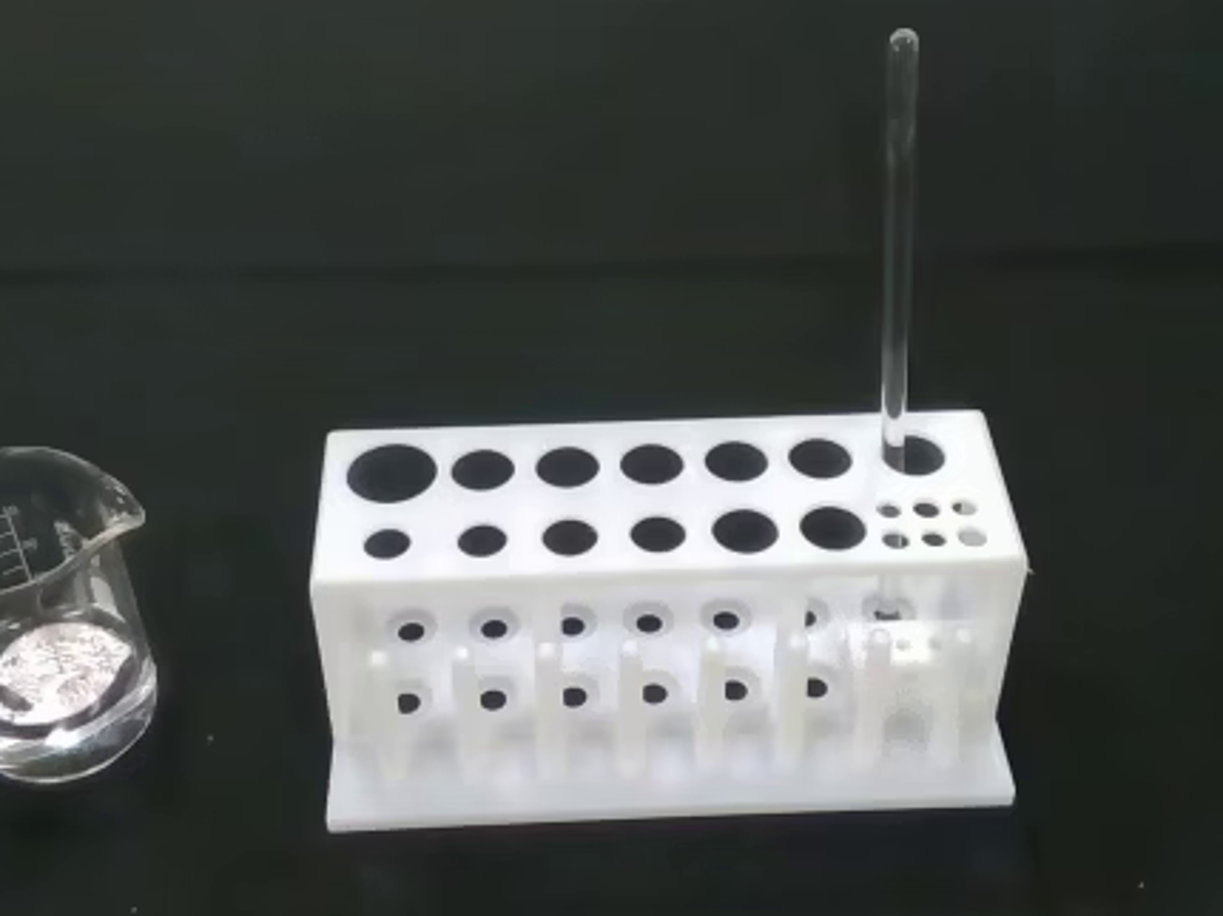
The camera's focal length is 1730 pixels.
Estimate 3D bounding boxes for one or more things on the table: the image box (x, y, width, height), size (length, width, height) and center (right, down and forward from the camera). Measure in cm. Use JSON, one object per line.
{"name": "white test tube rack", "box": [310, 31, 717, 800], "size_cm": [22.5, 16.3, 8.9], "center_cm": [1.4, 3.4, 61.6]}

